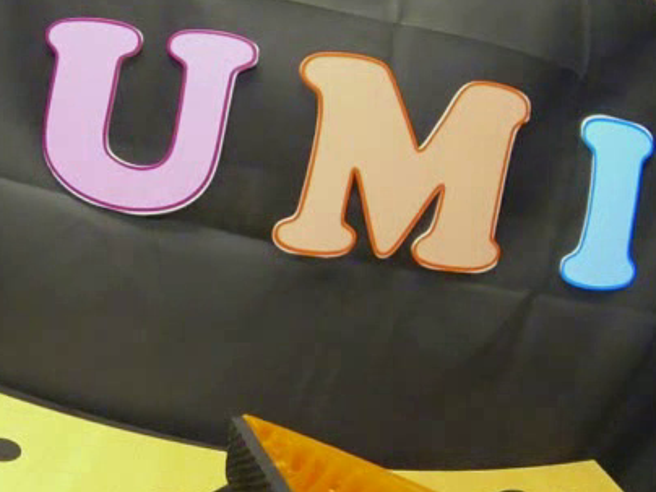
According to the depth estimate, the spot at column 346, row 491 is 11.1 centimetres from the camera.
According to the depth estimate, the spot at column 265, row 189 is 65.9 centimetres from the camera.
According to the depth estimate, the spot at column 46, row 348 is 64.2 centimetres from the camera.
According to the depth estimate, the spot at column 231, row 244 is 66.0 centimetres from the camera.
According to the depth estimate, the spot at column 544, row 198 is 70.3 centimetres from the camera.
